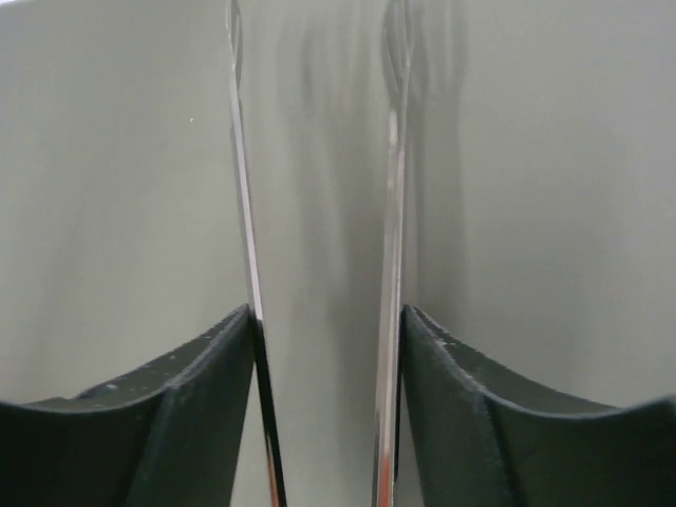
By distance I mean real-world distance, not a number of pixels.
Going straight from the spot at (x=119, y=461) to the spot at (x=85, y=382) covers 0.188 meters.
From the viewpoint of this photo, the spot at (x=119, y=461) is 0.055 meters away.
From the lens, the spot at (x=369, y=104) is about 0.200 meters away.
